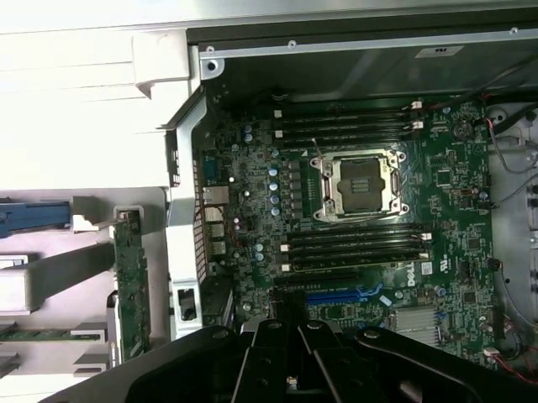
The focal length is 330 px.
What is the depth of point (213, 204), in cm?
32.1
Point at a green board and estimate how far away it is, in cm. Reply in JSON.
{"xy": [443, 170], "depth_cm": 35.3}
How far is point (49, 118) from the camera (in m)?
0.37
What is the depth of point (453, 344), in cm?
35.9
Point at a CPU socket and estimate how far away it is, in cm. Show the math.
Location: (359, 186)
Opposite edges: (320, 188), (399, 183)
Size in pixels = sqrt((399 - 320)^2 + (188 - 183)^2) = 79 px
True size: about 8.4 cm
Distance from the camera = focal length * true size / size in pixels = 330 * 8.4 / 79 = 35.1 cm
